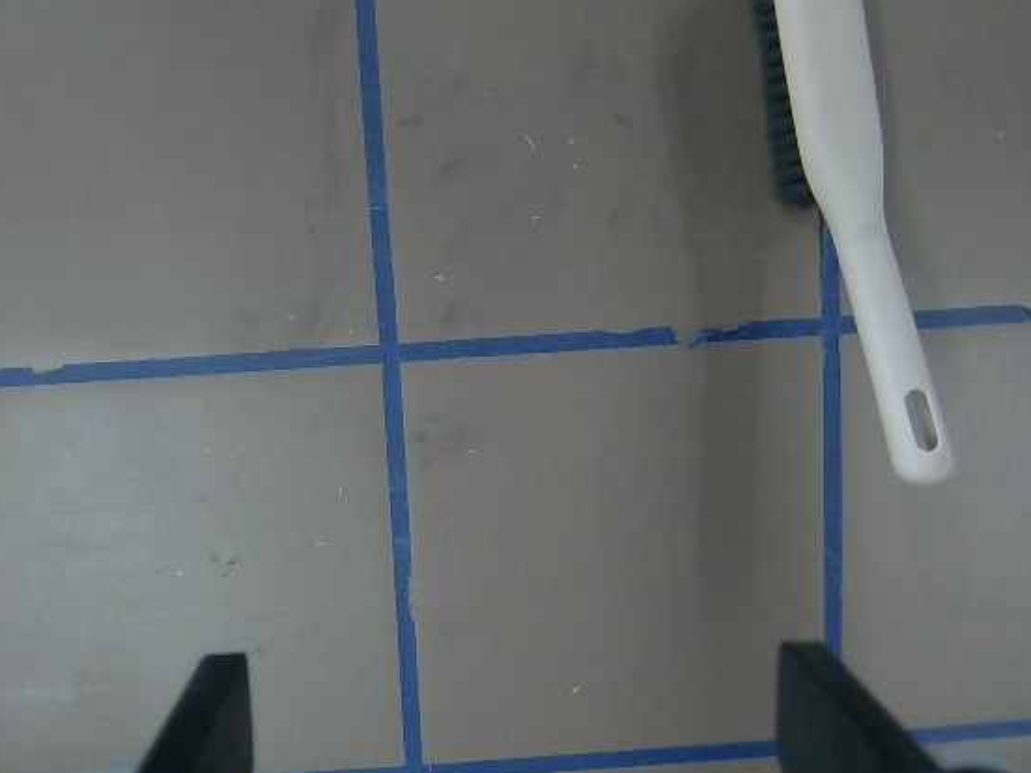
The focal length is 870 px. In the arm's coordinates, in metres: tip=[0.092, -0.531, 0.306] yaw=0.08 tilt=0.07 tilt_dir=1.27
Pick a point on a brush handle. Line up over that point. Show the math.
Brush handle: at (910, 409)
Going straight down, the gripper lands at: (455, 440)
Error right in the picture: about 0.202 m
Error up in the picture: about 0.021 m
Picture right, in the arm's axes = (cos(yaw), sin(yaw)) = (cos(0.08), sin(0.08)) = (0.997, 0.080)
Picture up, in the arm's axes = (-sin(yaw), cos(yaw)) = (-0.080, 0.997)
Move = error right * picture right + error up * picture up = 0.202 * (0.997, 0.080) + 0.021 * (-0.080, 0.997) = (0.200, 0.037) m
Target = tip + move = (0.092, -0.531) + (0.200, 0.037) = (0.292, -0.494) m
Length of the move = sqrt(0.200^2 + 0.037^2) = 0.203 m
Lined up to begin with (within 0.02 m)? 0.203 >= 0.02, so no
